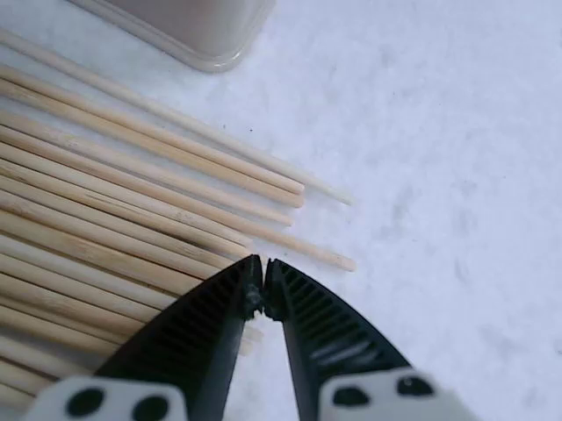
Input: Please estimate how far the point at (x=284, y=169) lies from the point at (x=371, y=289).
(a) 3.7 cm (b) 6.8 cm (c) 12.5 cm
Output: (b) 6.8 cm
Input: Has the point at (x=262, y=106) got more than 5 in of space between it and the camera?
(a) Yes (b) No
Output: (a) Yes
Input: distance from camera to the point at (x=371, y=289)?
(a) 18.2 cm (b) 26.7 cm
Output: (a) 18.2 cm
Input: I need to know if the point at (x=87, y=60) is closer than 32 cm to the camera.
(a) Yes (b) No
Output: (a) Yes
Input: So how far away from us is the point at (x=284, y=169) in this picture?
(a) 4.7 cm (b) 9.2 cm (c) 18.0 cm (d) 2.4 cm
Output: (c) 18.0 cm
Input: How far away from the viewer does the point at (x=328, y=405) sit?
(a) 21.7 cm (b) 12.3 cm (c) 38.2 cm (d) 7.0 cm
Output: (d) 7.0 cm
